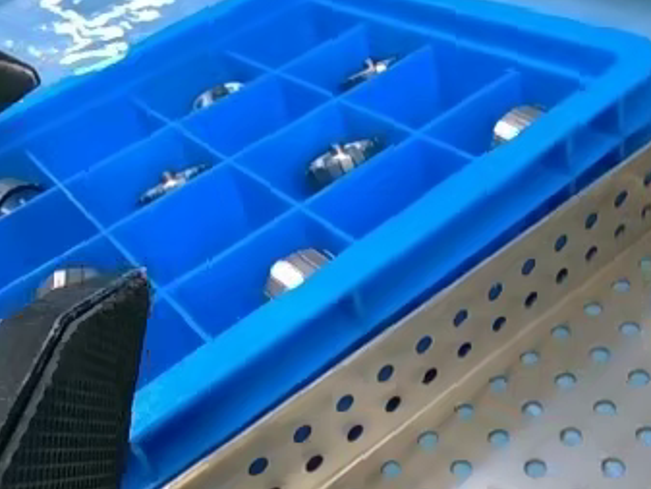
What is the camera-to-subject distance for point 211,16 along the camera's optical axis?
1.279ft

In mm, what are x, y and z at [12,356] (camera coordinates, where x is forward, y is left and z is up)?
(74, 30, -11)

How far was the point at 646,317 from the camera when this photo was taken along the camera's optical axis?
248 mm

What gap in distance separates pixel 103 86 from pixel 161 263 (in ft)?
0.387

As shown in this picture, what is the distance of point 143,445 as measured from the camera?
188mm

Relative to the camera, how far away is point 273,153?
31.0 cm

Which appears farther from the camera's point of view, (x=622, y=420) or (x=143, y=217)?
(x=143, y=217)

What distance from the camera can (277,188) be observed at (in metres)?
0.312

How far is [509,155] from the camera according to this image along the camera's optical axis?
0.234 metres

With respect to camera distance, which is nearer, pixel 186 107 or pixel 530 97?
pixel 530 97

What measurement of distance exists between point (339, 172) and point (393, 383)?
10.2 centimetres

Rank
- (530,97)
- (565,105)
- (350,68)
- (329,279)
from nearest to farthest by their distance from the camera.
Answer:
(329,279), (565,105), (530,97), (350,68)

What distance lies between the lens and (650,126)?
26.3cm

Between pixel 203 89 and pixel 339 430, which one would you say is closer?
pixel 339 430

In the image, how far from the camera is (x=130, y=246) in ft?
0.945

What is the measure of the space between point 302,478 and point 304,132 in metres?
0.150

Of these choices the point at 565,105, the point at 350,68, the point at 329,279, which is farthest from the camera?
the point at 350,68

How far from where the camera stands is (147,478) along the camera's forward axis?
0.626 feet

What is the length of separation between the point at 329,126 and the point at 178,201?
0.237ft

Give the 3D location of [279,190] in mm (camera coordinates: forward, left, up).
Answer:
(283, 17, 20)

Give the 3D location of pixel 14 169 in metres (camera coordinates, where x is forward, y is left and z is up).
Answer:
(0.353, 0.145, 0.035)

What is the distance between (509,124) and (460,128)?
2.2 cm

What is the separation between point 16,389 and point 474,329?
184mm
